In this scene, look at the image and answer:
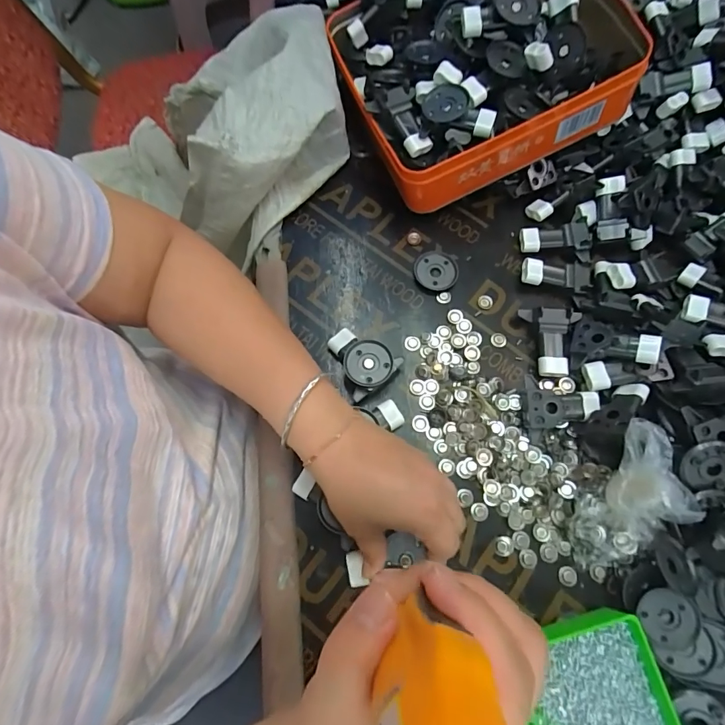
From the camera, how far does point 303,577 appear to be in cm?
33.5

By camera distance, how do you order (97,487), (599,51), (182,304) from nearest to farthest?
(97,487) → (182,304) → (599,51)

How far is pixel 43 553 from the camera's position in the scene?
0.202m

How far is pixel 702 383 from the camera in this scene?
0.338 meters

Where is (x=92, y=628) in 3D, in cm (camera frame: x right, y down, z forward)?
(-13.7, 13.5, 21.4)

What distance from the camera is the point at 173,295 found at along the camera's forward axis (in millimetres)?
289

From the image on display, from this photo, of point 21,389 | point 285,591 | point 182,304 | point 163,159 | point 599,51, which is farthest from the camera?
point 163,159

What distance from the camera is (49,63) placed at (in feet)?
2.644

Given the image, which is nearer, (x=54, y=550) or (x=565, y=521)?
(x=54, y=550)

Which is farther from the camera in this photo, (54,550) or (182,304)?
(182,304)

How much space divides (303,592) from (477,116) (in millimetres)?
443

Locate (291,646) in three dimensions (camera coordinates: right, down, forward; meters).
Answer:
(-0.053, 0.212, 0.314)

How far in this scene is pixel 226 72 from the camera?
0.468m

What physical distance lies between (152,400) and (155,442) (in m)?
0.029

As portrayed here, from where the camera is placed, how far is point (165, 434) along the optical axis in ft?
0.928

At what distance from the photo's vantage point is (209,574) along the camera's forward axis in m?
0.306

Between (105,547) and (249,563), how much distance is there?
13.7 centimetres

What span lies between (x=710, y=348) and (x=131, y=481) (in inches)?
18.32

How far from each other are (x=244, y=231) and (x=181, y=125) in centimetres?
28.5

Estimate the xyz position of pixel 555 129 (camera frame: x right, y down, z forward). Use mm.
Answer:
(179, -217, 391)

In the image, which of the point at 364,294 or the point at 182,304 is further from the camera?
the point at 364,294

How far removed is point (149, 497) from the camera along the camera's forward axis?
0.870 ft

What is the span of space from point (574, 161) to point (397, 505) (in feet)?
1.353
